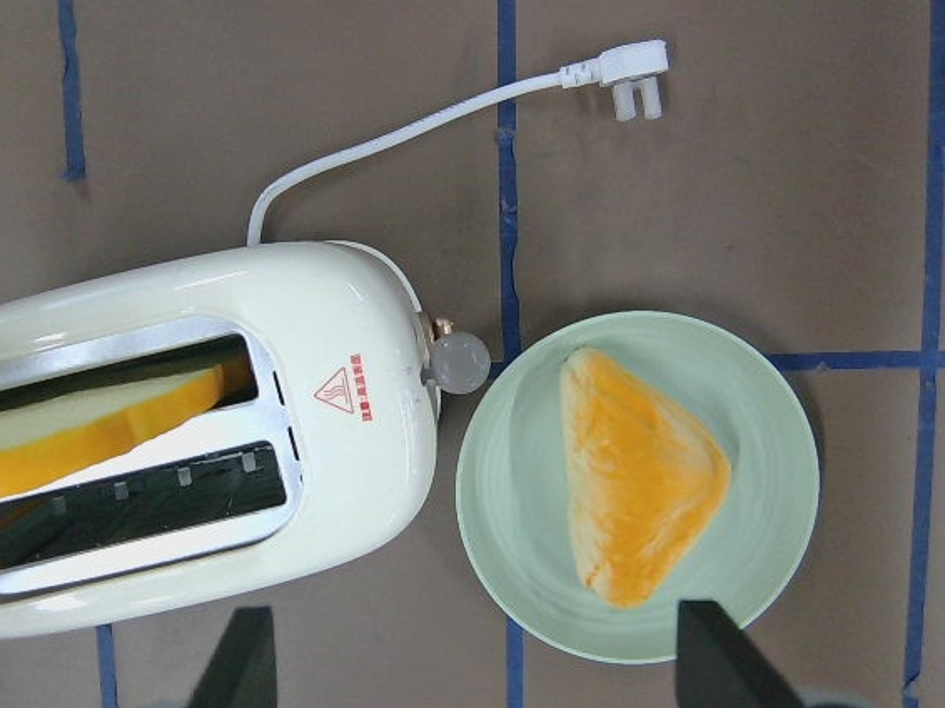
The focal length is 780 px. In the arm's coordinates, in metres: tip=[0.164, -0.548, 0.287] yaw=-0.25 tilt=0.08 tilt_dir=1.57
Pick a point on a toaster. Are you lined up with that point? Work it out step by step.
Toaster: at (294, 478)
Where the gripper would land: (447, 431)
Offset right in the picture ≈ -0.060 m
Offset up in the picture ≈ 0.005 m (measured in the arm's xy plane; from this camera angle, the point appears below the landing spot)
Picture right, in the arm's axes = (cos(yaw), sin(yaw)) = (cos(-0.25), sin(-0.25)) = (0.969, -0.247)
Picture up, in the arm's axes = (-sin(yaw), cos(yaw)) = (0.247, 0.969)
Move = offset right * picture right + offset up * picture up = -0.060 * (0.969, -0.247) + 0.005 * (0.247, 0.969) = (-0.057, 0.020) m
New position = tip + move = (0.164, -0.548) + (-0.057, 0.020) = (0.107, -0.528) m
Length of the move = sqrt((-0.057)^2 + 0.020^2) = 0.060 m
Lined up (within 0.02 m)? 0.060 >= 0.02, so no
